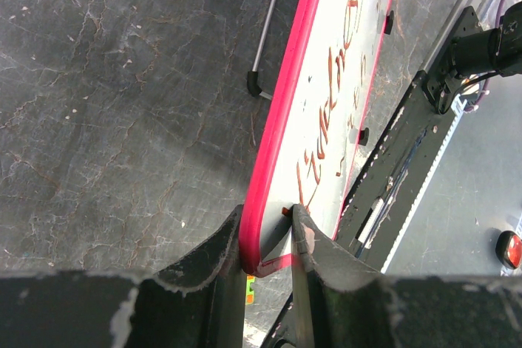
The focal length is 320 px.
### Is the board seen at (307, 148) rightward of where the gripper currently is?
Yes.

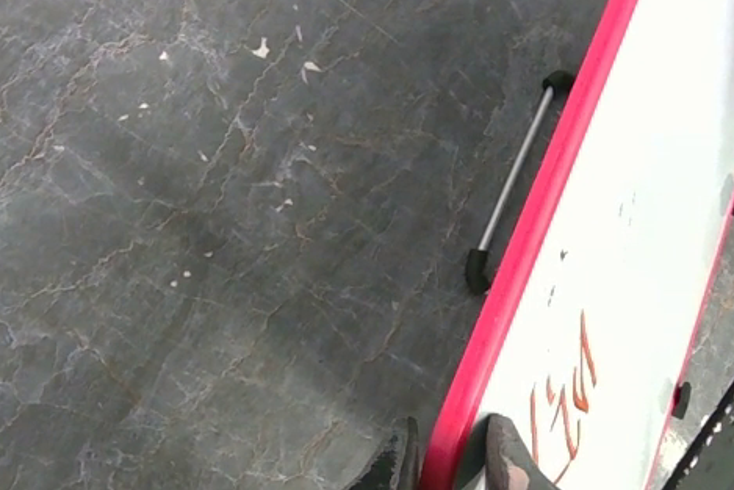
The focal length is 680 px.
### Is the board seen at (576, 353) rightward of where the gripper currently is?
Yes.

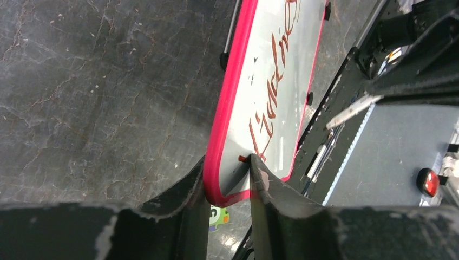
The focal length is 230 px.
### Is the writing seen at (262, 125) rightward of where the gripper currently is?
Yes.

